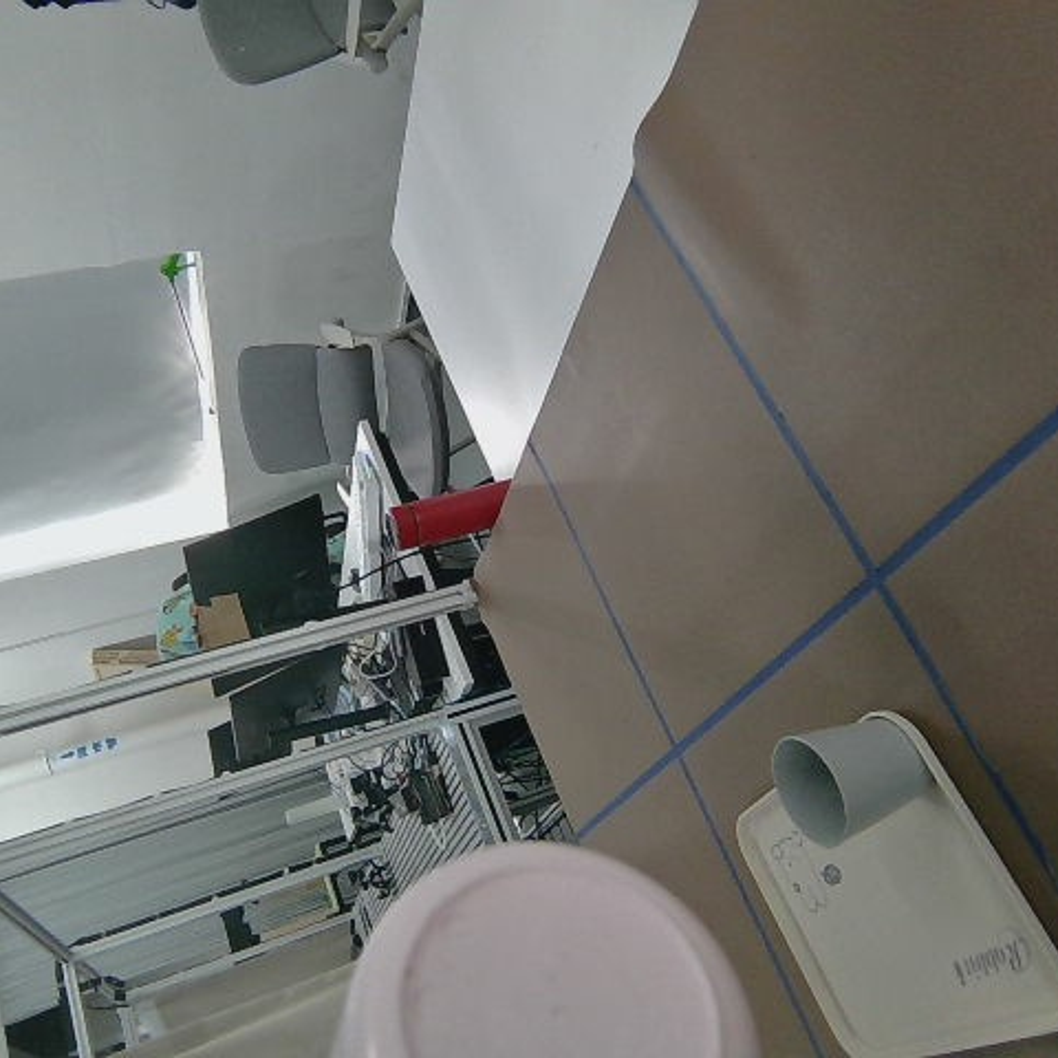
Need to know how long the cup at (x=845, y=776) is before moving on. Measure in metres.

Maybe 0.096 metres.

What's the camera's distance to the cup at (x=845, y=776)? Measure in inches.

26.2 inches, roughly.

